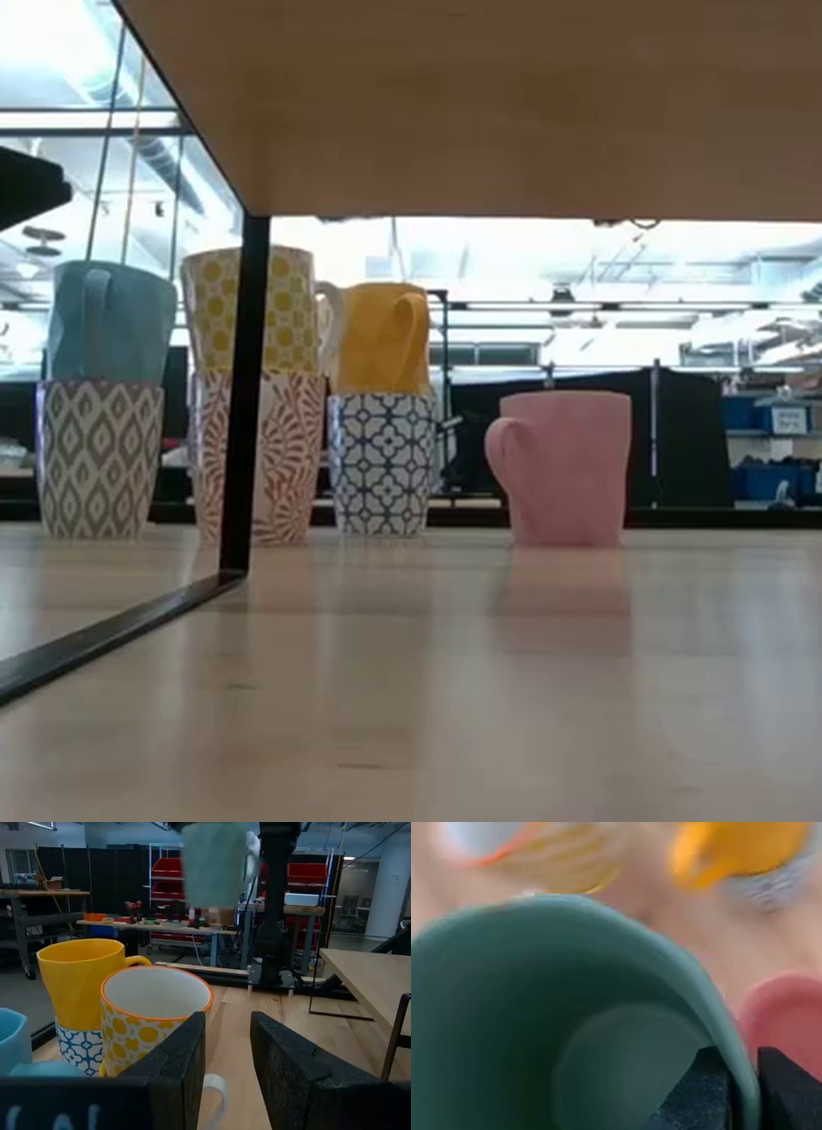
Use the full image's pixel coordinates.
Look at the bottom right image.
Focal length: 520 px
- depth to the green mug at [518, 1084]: 0.162 m
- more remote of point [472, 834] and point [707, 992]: point [472, 834]
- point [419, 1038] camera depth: 0.129 m
